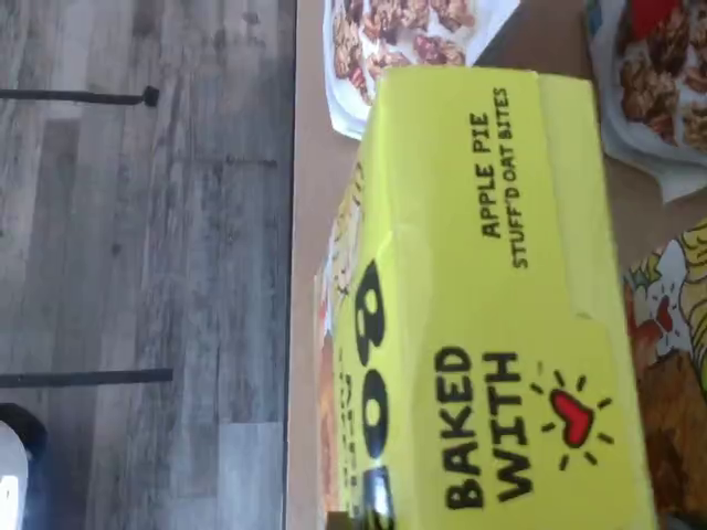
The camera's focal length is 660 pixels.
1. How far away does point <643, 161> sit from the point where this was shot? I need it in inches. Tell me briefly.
From the viewpoint of this photo, point <643, 161> is 12.5 in away.
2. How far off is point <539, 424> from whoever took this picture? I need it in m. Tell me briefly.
The range from the camera to point <539, 424> is 0.123 m.
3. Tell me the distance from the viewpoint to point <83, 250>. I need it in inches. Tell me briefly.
The range from the camera to point <83, 250> is 39.8 in.
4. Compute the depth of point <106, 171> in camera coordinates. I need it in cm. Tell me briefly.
The distance from the camera to point <106, 171> is 105.6 cm.
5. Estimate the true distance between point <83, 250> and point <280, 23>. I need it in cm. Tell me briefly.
Between point <83, 250> and point <280, 23>, the distance is 51.6 cm.
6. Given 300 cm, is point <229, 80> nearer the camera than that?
Yes.
